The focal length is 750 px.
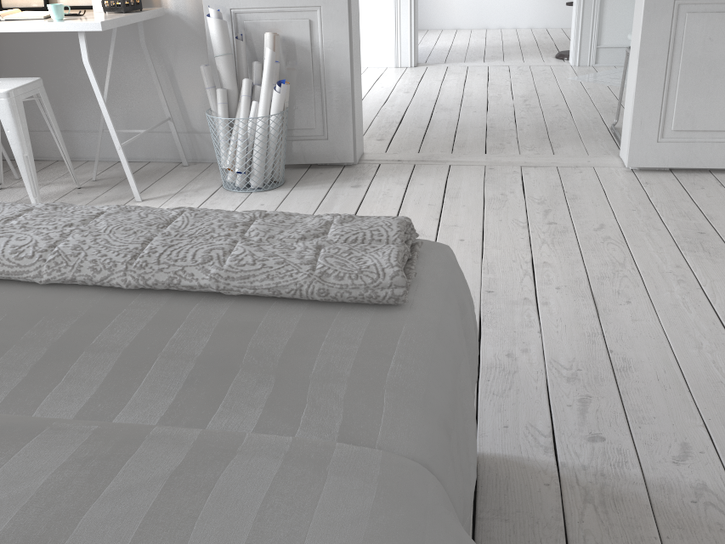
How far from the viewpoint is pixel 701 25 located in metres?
3.22

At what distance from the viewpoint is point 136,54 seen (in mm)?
3740

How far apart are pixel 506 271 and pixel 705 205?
1.10m

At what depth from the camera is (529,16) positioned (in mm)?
8785

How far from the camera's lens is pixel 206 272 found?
1.16 meters

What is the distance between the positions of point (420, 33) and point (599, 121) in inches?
185

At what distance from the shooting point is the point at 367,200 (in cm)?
328

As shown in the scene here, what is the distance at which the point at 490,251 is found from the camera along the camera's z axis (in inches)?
107

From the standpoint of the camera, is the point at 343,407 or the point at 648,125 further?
the point at 648,125

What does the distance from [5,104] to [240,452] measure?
2773mm

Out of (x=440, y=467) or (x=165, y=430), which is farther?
(x=440, y=467)

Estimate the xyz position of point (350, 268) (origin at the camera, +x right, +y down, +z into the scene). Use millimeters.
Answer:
(-18, -6, 1153)

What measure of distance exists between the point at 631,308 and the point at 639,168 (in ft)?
4.94

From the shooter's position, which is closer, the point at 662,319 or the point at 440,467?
the point at 440,467

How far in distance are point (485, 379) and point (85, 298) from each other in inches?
43.4

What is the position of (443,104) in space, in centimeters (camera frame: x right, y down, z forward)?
(55, -114, 507)

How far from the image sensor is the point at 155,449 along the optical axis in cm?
78

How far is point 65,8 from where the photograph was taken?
11.8 ft

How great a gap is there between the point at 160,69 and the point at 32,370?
3047 millimetres

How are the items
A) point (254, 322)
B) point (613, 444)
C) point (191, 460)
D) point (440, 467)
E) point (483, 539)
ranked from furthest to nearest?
point (613, 444) → point (483, 539) → point (254, 322) → point (440, 467) → point (191, 460)

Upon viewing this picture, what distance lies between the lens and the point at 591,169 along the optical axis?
3586mm

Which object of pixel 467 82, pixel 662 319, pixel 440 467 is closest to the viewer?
pixel 440 467

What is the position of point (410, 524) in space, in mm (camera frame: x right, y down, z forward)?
(47, 247, 749)
